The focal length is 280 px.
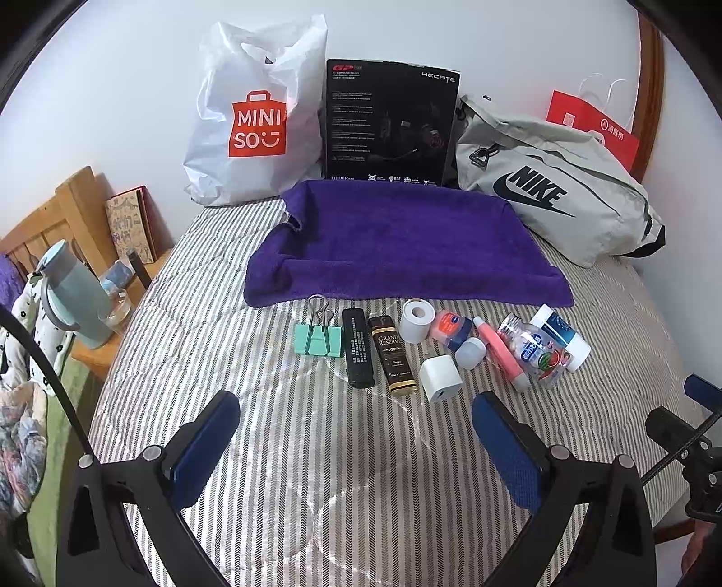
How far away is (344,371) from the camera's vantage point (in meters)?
0.232

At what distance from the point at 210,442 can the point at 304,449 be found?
0.121 m

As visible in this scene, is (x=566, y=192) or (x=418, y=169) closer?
(x=566, y=192)

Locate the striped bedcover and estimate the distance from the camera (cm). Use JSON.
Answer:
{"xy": [316, 452], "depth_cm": 18.5}

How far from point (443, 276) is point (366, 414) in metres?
0.153

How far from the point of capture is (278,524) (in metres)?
0.148

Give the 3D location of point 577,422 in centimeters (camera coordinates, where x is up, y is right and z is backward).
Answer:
(-10.5, 21.3, -18.9)

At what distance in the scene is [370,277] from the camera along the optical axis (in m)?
0.267

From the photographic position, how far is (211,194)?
38.4cm

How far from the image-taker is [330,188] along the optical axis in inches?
15.43

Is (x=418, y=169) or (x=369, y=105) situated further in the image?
(x=418, y=169)

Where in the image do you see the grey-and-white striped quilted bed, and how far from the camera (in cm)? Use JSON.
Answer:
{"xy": [361, 452], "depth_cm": 18.6}

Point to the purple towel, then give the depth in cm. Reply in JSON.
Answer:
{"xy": [402, 244], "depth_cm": 34.0}

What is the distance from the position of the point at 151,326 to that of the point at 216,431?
251 millimetres

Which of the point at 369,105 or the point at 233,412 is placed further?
the point at 369,105

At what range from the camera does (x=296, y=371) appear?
230mm

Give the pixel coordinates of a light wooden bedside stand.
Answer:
[113,352]

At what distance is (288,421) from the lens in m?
0.200

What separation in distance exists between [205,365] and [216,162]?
0.316 metres

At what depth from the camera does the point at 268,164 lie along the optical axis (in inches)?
14.00

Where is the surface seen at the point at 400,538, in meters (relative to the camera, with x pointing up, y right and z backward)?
(-0.155, 0.030, -0.143)

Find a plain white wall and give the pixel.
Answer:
(136,68)
